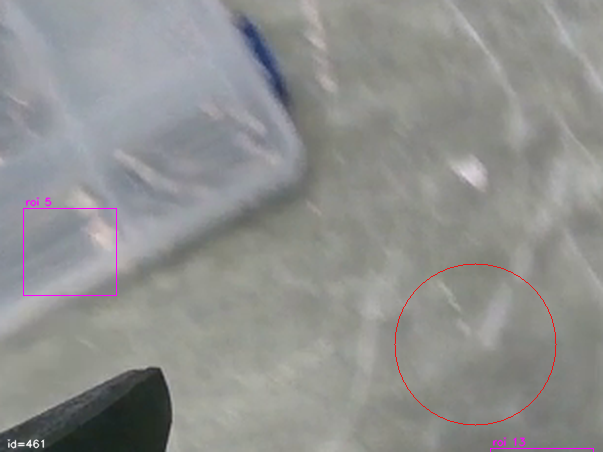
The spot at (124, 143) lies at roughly 30.9 centimetres from the camera.
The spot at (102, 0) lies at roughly 32.4 centimetres from the camera.
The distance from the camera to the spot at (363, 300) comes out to 32.4 centimetres.
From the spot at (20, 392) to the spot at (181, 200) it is 9.9 centimetres.
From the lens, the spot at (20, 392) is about 33.1 centimetres away.
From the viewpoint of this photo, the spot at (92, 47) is 31.9 centimetres away.
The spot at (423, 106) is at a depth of 34.2 centimetres.
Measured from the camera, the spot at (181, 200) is 30.3 centimetres away.
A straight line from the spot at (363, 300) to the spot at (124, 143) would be 10.2 centimetres long.
